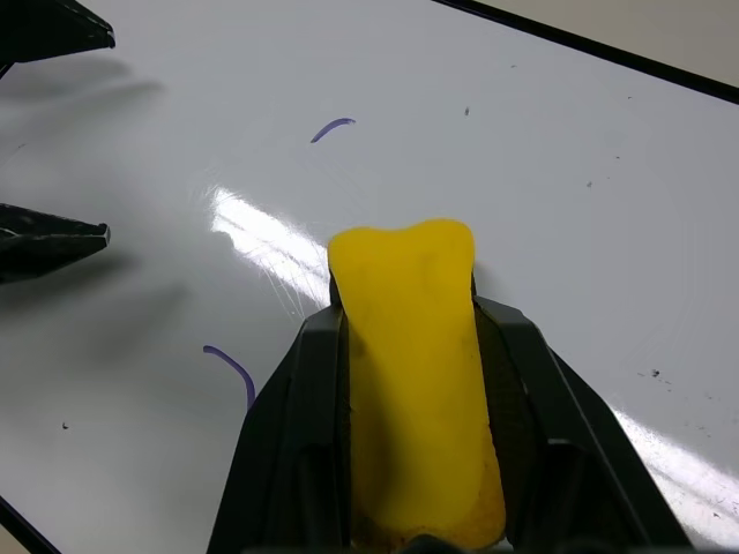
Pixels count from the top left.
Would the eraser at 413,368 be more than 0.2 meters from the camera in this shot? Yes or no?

No

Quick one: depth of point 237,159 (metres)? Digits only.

0.149

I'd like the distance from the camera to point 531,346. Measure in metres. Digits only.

0.076

